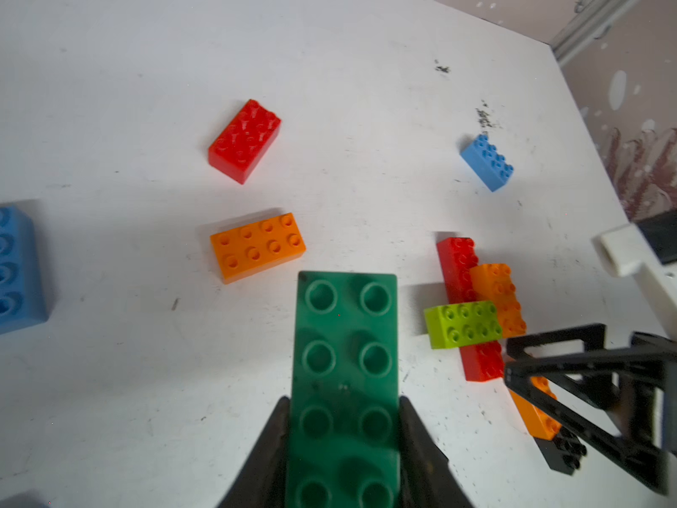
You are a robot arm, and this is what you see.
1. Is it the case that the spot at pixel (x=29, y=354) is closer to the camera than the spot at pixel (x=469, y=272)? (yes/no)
Yes
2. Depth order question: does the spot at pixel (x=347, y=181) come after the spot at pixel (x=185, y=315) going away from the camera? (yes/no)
Yes
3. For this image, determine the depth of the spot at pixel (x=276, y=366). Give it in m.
Depth: 0.209 meters.
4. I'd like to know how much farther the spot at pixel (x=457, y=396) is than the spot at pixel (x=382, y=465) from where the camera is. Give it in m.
The spot at pixel (x=457, y=396) is farther by 0.190 meters.
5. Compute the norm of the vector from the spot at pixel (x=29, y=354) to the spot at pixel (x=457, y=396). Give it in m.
0.306 meters or so.
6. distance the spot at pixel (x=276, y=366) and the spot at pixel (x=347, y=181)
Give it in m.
Best guess: 0.171 meters.
